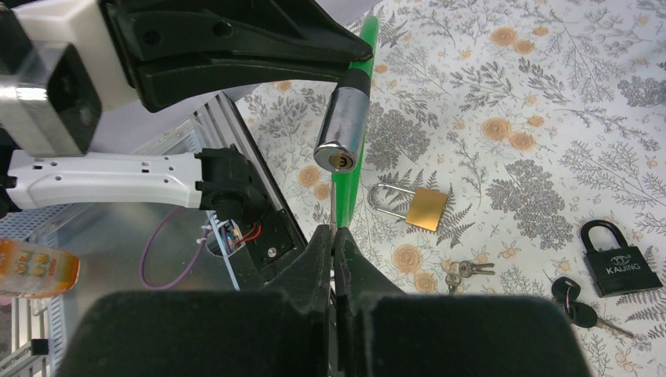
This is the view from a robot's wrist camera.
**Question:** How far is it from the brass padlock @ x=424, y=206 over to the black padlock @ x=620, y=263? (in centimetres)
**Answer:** roughly 22.9 centimetres

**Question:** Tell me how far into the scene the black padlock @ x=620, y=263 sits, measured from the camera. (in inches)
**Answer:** roughly 14.8 inches

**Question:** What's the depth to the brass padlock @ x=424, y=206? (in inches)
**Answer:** roughly 19.0 inches

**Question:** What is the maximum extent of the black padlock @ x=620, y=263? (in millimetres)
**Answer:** roughly 86 millimetres

